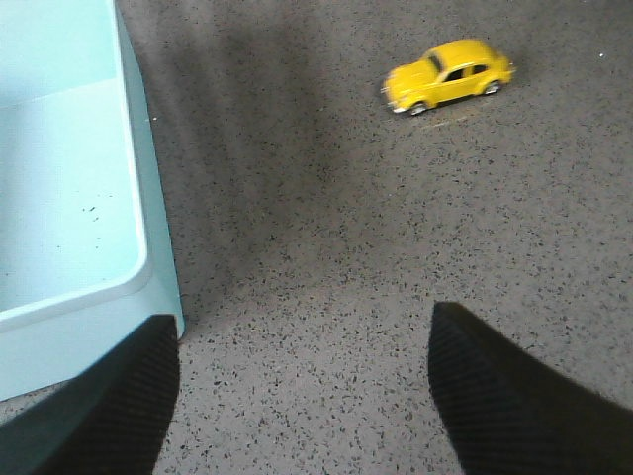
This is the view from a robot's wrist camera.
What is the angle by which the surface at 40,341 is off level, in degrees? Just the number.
86
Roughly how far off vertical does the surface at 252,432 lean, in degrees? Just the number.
90
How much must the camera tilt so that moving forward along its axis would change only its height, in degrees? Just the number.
33
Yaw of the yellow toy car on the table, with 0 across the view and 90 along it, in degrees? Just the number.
14
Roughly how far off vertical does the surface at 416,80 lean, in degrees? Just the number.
79
